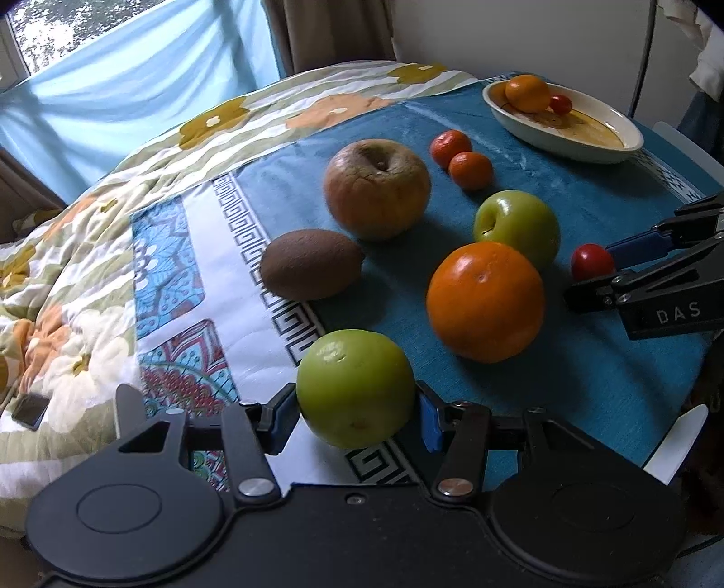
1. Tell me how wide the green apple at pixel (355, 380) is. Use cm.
~4.7 cm
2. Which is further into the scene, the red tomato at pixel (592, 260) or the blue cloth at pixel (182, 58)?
the blue cloth
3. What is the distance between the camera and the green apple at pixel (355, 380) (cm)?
~12.2 cm
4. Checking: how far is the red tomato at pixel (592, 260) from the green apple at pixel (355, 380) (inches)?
~6.5 in
